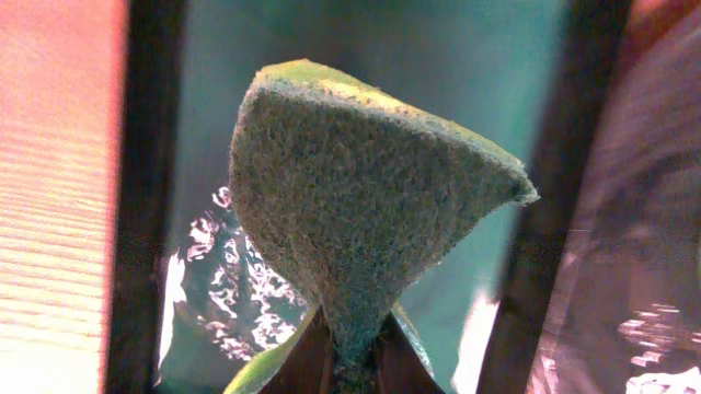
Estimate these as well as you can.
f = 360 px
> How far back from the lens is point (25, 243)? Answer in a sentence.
Measured from the camera, point (25, 243) is 0.167 meters away.
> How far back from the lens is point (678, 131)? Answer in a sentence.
Measured from the camera, point (678, 131) is 0.192 meters away.
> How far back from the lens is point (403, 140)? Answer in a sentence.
Measured from the camera, point (403, 140) is 0.068 meters away.
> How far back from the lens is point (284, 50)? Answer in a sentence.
Measured from the camera, point (284, 50) is 0.161 meters away.
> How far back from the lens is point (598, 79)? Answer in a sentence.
Measured from the camera, point (598, 79) is 0.178 meters away.
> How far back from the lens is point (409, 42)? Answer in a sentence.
Measured from the camera, point (409, 42) is 0.167 meters away.
